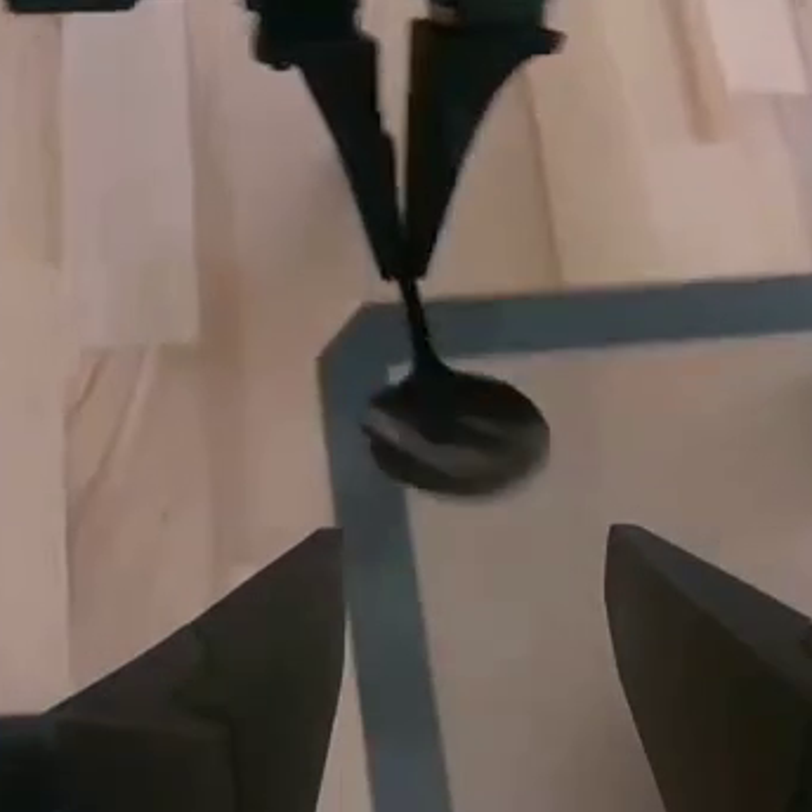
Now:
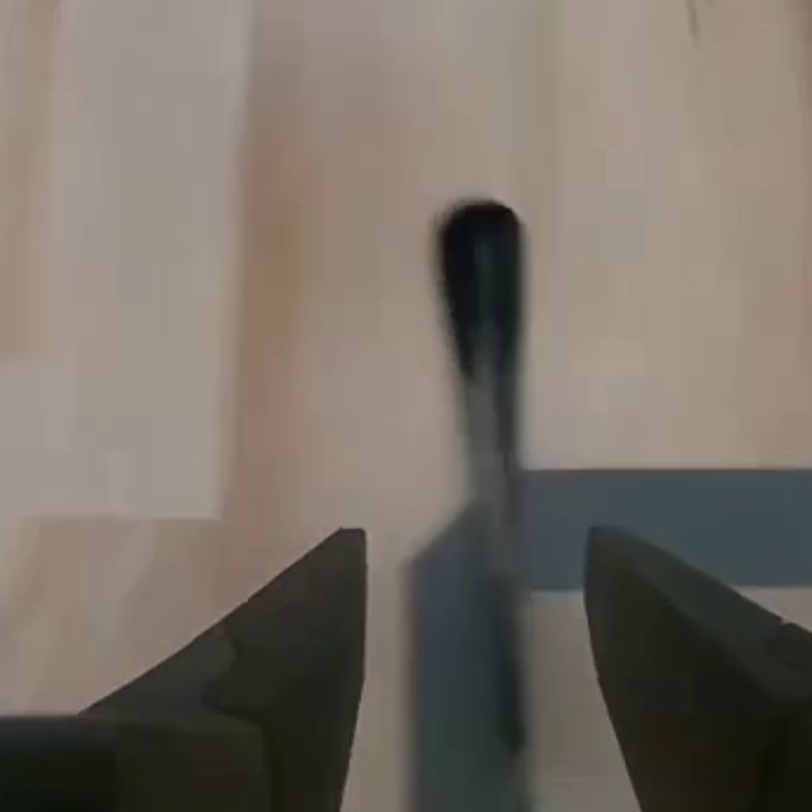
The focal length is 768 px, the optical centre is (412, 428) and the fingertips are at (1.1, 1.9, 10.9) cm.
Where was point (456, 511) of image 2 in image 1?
[352, 310]
